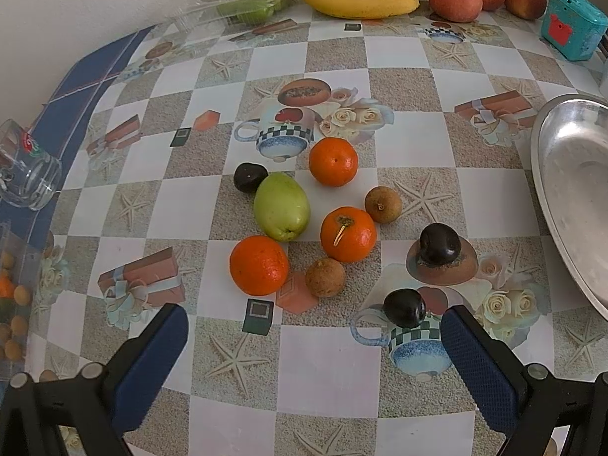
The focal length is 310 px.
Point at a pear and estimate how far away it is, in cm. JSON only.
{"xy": [281, 205], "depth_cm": 20.3}
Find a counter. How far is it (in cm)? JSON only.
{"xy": [406, 65], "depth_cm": 28.6}
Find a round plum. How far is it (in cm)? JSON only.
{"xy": [404, 307], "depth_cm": 17.1}
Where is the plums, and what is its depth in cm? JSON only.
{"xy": [440, 244], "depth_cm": 18.8}
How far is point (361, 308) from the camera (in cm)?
19.7
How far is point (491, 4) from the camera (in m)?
0.313
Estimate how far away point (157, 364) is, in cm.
7.9
